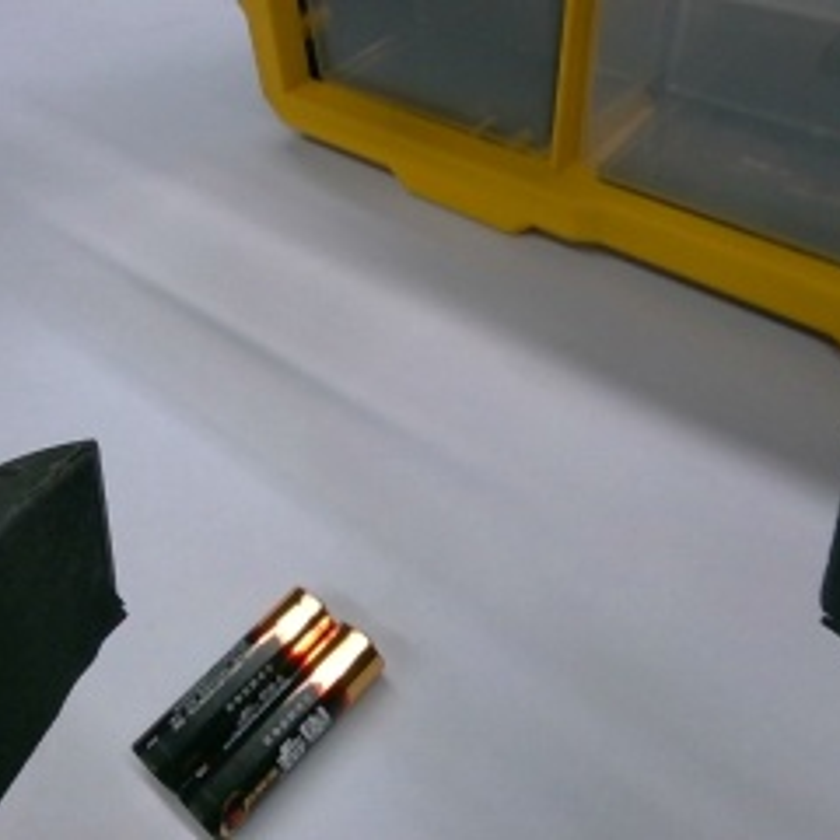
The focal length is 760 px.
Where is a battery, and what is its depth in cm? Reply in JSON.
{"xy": [173, 743], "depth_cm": 15.7}
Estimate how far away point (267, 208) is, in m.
0.298
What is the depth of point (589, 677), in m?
0.168
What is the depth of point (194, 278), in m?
0.272
